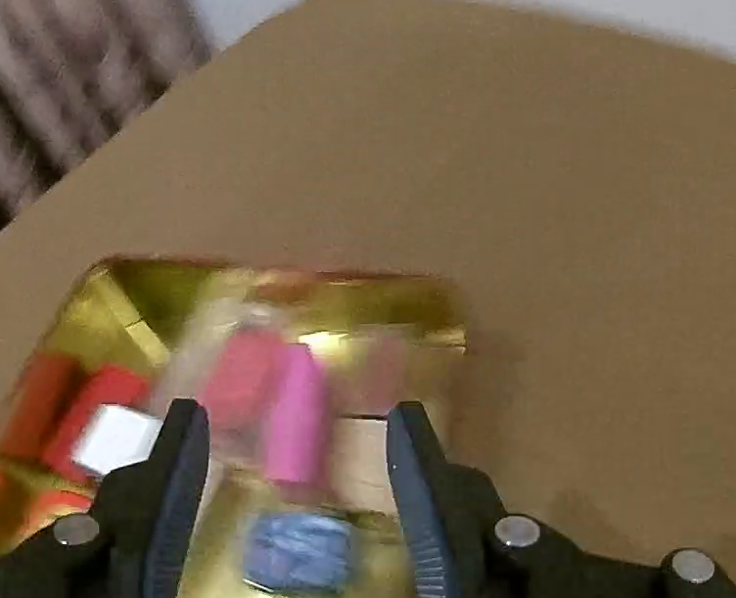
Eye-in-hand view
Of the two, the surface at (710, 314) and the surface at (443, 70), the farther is the surface at (443, 70).
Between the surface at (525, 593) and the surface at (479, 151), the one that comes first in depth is the surface at (525, 593).
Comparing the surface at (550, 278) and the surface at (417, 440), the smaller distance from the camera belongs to the surface at (417, 440).
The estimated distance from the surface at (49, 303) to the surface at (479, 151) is 306 millimetres.
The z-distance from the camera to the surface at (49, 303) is 370 millimetres.
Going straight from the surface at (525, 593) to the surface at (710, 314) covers 258 millimetres.
